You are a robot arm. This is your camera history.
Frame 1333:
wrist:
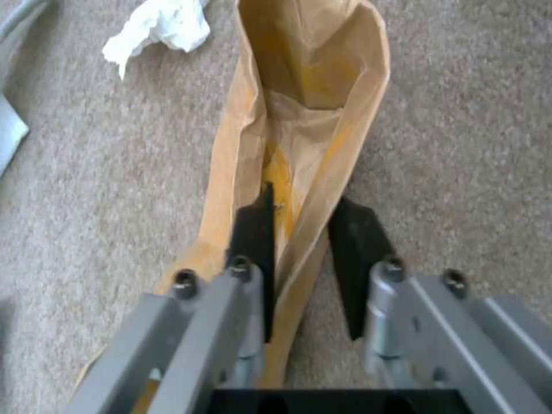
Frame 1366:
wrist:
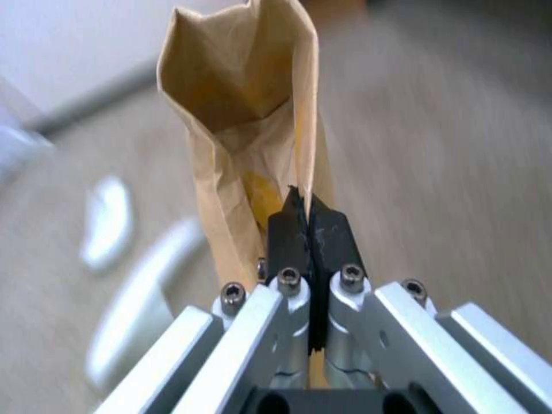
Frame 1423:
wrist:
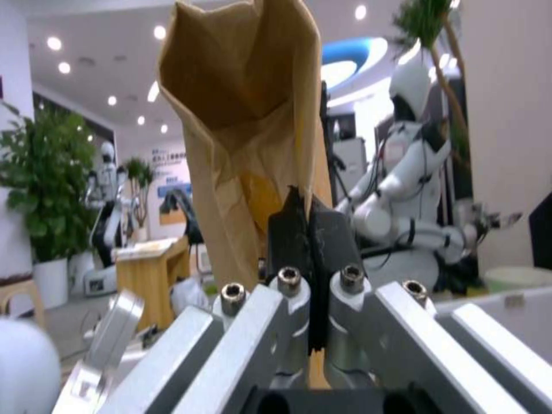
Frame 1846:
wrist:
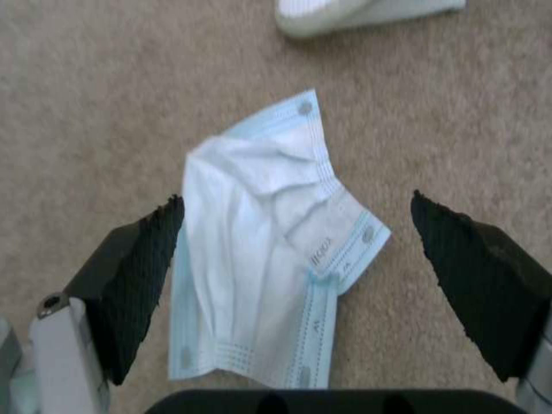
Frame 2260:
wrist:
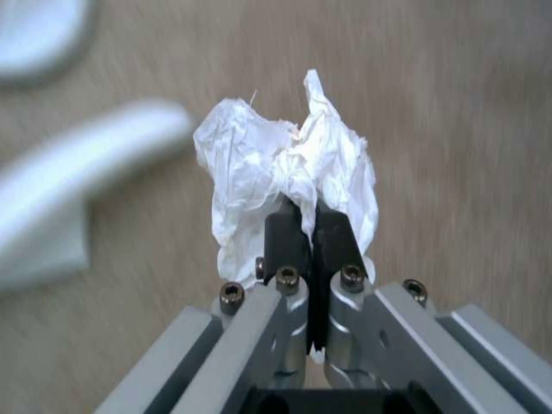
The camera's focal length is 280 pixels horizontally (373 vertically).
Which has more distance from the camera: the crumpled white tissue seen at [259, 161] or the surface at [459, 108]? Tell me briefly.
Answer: The more distant is the surface at [459, 108].
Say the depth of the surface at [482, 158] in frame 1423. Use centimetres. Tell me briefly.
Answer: The surface at [482, 158] in frame 1423 sits about 172.0 centimetres away.
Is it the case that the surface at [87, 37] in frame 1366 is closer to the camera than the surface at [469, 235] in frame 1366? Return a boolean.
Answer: false
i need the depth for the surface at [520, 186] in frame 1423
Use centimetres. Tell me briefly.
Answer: It's 150.2 centimetres away.
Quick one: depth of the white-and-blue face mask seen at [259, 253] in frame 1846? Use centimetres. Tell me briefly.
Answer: It's about 14.3 centimetres away.
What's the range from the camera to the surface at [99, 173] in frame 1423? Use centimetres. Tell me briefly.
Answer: It's about 338.4 centimetres away.
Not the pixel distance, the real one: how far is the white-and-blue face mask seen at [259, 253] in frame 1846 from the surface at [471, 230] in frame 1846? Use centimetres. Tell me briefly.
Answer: Somewhere around 9.0 centimetres.
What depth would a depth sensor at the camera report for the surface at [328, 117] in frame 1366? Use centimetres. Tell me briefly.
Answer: 67.9 centimetres from the camera.
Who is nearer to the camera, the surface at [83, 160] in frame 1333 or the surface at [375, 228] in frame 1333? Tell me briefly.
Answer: Pretty sure it's the surface at [375, 228] in frame 1333.
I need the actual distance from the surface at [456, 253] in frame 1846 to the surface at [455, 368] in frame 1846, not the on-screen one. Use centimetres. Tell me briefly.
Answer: It comes to 5.8 centimetres.
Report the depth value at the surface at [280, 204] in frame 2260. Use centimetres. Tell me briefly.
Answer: I'd estimate 13.5 centimetres.
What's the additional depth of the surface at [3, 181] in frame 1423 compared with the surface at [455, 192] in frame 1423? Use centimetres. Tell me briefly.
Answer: About 35.2 centimetres further away.
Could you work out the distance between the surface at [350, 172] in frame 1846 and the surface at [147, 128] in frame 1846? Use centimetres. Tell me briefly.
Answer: Best guess: 14.0 centimetres.
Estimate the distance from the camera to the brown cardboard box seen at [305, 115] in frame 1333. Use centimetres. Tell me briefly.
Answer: Roughly 16.8 centimetres from the viewpoint.
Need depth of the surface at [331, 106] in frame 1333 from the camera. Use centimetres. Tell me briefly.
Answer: Around 15.9 centimetres.
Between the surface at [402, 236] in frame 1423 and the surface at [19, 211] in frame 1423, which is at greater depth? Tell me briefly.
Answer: The farther one is the surface at [19, 211] in frame 1423.
